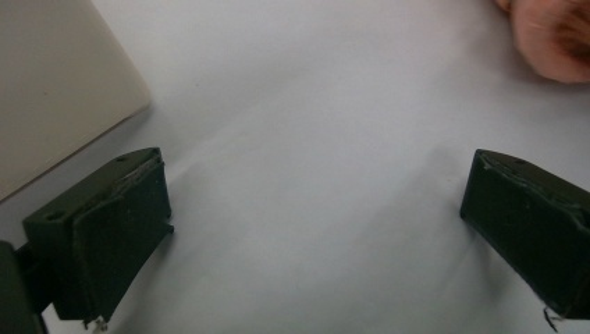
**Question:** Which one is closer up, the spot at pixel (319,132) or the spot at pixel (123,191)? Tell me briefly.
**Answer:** The closer one is the spot at pixel (123,191).

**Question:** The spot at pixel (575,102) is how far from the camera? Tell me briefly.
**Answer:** About 12.0 cm.

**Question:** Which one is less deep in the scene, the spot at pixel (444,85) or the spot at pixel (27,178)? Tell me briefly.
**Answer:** The spot at pixel (27,178) is closer to the camera.

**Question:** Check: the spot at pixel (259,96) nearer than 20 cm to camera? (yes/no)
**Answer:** yes

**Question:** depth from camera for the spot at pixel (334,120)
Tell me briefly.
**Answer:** Looks like 11.2 cm.

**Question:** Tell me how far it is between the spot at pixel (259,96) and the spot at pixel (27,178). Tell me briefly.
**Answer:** Roughly 7.7 cm.

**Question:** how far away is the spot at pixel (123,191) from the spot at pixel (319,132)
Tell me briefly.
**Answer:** Around 6.7 cm, point to point.

